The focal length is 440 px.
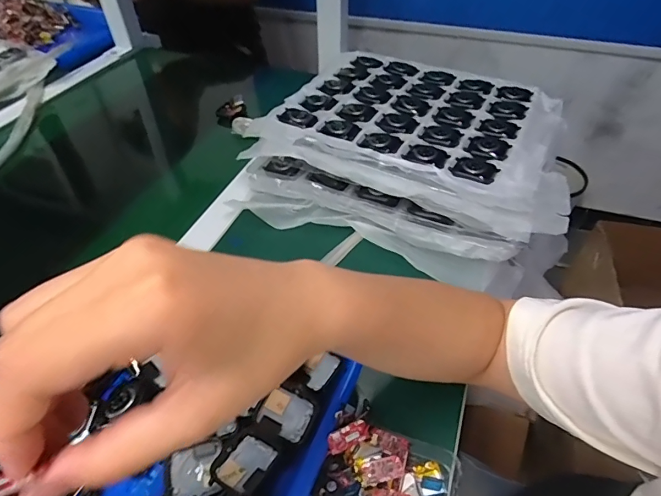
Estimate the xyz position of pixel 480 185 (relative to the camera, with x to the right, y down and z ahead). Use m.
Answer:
(0.147, -0.062, 0.421)

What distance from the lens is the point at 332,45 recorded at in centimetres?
67.6

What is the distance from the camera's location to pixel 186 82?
122.6cm

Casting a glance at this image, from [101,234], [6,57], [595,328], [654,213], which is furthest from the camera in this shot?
[101,234]

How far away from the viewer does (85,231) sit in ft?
6.615

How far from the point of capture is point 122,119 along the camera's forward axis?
165.9 cm

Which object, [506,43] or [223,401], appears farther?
[506,43]

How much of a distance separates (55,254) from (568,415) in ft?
7.135

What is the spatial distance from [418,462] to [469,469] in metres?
0.244

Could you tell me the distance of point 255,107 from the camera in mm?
1241

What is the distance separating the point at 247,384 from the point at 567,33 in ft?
3.025

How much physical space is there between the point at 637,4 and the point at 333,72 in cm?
47.9

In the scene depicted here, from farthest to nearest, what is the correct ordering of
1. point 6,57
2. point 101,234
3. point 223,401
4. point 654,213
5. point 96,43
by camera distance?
point 101,234 → point 654,213 → point 96,43 → point 6,57 → point 223,401

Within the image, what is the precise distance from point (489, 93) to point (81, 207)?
185.9 cm

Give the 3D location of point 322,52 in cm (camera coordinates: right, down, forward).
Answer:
(-1.1, -31.1, 69.2)

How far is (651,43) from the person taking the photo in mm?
752

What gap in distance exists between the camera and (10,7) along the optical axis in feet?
2.913

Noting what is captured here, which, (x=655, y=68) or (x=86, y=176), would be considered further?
(x=86, y=176)

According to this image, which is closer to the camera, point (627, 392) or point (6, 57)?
point (627, 392)

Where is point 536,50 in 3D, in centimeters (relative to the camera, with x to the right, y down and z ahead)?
(41.2, -39.4, 85.9)

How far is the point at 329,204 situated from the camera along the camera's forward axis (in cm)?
49.4

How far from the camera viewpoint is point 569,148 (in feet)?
3.341

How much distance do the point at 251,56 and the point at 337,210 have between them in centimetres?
79.6
